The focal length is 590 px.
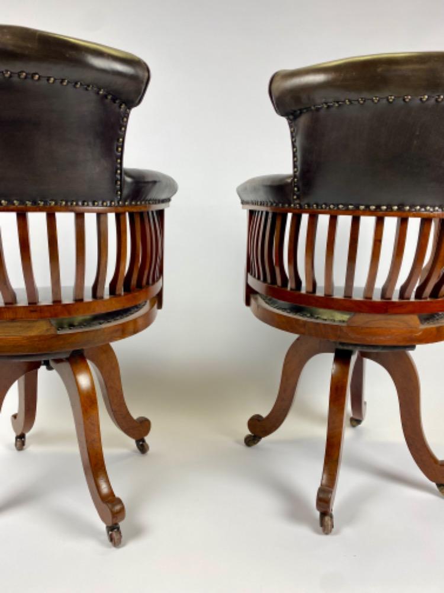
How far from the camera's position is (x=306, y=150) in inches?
57.6

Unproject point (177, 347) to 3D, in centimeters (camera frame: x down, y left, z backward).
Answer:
(23, 20, -270)

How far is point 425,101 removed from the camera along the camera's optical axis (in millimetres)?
1291

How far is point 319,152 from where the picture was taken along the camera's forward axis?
144 cm

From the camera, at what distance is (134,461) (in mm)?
1968

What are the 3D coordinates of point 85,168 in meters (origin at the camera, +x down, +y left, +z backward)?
(-0.28, 0.30, -1.31)

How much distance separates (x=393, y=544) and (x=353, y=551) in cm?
11

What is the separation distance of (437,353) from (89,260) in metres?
1.67

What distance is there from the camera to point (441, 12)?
8.43ft

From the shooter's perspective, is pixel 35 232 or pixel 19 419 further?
pixel 35 232

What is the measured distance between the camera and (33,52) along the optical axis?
3.76 ft

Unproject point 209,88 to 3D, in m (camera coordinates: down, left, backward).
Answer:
(-0.92, 0.06, -2.61)

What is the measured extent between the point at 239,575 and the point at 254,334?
1.41m

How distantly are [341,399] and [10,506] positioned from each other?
98 centimetres

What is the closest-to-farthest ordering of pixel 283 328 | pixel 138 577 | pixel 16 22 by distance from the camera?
pixel 138 577
pixel 283 328
pixel 16 22

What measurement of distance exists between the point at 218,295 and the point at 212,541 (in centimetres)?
137

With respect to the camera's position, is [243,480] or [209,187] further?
[209,187]

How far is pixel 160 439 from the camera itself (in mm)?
2143

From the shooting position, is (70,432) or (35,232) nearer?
(70,432)

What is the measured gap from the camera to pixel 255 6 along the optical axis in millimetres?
2596

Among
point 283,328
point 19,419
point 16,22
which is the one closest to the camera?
point 283,328

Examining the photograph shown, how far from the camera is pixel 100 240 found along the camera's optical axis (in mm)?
1377

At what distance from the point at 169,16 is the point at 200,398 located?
166 cm
